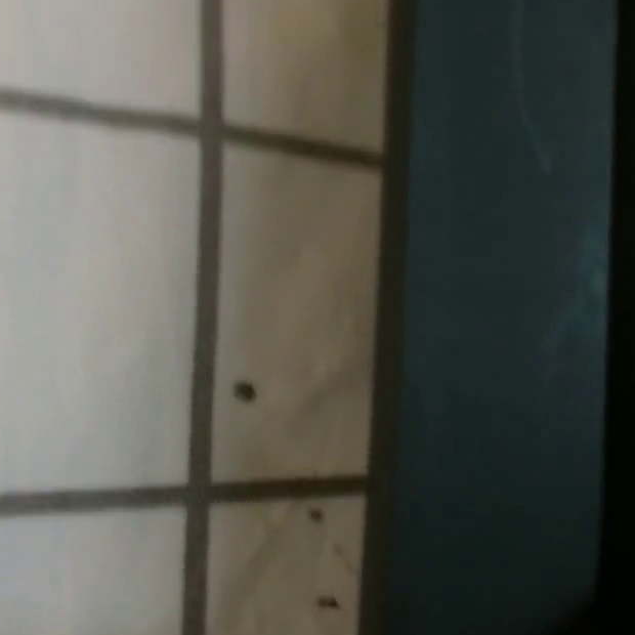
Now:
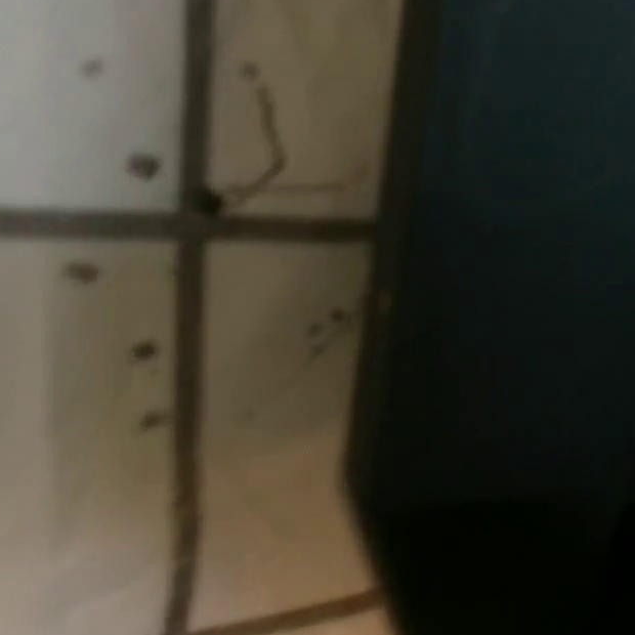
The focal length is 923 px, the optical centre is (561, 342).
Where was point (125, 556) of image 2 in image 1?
out of view
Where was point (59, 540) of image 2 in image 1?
out of view
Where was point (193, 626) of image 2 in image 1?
out of view
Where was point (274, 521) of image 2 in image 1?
out of view
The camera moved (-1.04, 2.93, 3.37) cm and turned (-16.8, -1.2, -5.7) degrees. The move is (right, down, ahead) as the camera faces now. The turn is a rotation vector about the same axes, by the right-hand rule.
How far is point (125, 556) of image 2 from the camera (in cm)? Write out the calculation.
Match in image 1: out of view, so can't triangulate
Estimated depth ≈ 8.1 cm
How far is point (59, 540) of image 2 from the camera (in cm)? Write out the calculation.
Match in image 1: out of view, so can't triangulate
Estimated depth ≈ 7.7 cm
